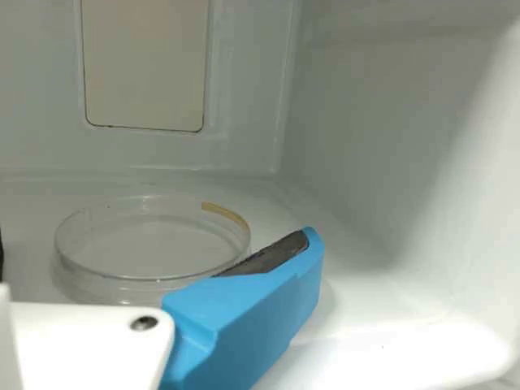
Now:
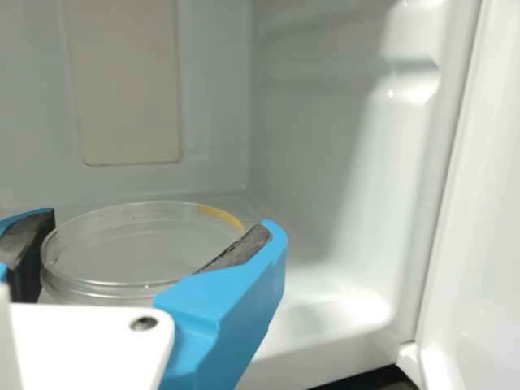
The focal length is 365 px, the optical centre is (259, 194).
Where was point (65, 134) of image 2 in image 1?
[57, 37]
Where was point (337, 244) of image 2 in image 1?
[421, 213]
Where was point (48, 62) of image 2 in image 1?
out of view
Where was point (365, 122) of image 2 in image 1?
[510, 29]
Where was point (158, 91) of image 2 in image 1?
out of view
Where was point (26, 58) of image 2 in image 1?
out of view
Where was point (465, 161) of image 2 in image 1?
out of view
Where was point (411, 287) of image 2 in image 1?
out of view
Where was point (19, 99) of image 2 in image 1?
out of view
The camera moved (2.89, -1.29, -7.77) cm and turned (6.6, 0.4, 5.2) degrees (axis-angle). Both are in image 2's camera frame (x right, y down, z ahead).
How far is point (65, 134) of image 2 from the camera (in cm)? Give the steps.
Match in image 1: (57, 37)
Lens distortion: small
Corrected for the turn = (57, 37) rotated by (-6.6, -0.4, -5.2) degrees = (50, 102)
Parallax in y = 102 - 134 = -32 px
Pixels from centre = 102 - 194 = -92 px
Depth = (focal length * move down - pixels from centre * move ahead) / parallax = (365 * (-1.29) - (-92) * (-7.77)) / (-32) = (-470.85 - 714.84) / (-32) = -1185.69 / (-32) = 37.1 cm
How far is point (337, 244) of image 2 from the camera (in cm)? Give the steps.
Match in image 1: (421, 213)
Lens distortion: small
Corrected for the turn = (421, 213) rotated by (-6.6, -0.4, -5.2) degrees = (423, 241)
Parallax in x = 423 - 337 = 86 px
Pixels from centre = 423 - 259 = 164 px
Depth = (focal length * move right - pixels from centre * move ahead) / parallax = (365 * 2.89 - 164 * (-7.77)) / 86 = (1054.85 - (-1274.28)) / 86 = 2329.13 / 86 = 27.1 cm
